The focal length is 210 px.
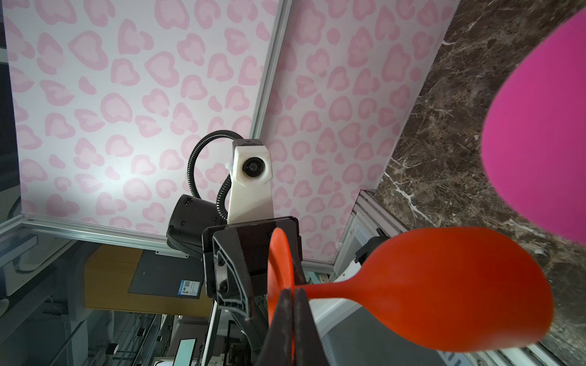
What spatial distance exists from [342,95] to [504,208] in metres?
0.421

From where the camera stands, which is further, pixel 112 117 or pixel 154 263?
pixel 154 263

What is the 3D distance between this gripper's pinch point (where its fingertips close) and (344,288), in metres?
0.034

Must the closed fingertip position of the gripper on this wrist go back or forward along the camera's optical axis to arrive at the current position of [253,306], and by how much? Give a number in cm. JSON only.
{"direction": "forward", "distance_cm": 4.0}

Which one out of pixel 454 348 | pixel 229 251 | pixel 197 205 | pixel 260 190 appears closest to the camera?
pixel 454 348

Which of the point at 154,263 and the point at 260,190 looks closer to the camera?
the point at 260,190

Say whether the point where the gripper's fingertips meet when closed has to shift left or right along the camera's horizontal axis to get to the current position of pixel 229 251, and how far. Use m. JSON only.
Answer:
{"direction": "left", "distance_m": 0.050}

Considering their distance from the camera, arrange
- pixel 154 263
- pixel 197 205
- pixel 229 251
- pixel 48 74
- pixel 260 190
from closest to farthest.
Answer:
pixel 229 251, pixel 260 190, pixel 197 205, pixel 48 74, pixel 154 263

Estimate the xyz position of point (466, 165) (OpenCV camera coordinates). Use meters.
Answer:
(0.334, -0.033, 0.388)

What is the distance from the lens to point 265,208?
9.09 inches

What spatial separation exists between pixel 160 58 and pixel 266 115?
10.92 inches

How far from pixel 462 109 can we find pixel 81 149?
2.963 feet

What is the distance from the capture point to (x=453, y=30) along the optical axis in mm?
478

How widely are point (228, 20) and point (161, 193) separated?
0.462 metres

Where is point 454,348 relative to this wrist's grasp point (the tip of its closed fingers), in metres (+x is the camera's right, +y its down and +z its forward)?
(0.081, 0.026, 0.007)

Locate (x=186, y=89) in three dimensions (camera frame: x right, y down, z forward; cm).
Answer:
(-26.3, -22.3, 51.9)

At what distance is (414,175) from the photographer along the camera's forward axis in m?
0.499

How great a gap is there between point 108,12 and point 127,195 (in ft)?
1.353

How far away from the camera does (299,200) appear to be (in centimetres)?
67.6

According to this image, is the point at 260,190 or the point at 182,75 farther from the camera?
the point at 182,75

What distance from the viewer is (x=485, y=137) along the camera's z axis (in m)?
0.087

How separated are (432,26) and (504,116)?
667 millimetres

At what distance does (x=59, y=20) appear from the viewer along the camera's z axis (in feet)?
1.439

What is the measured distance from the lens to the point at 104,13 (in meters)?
0.446

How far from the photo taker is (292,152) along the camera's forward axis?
2.030 feet

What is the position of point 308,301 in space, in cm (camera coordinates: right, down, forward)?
(0.7, 4.5, 8.3)

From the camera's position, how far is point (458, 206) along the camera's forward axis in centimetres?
38.5
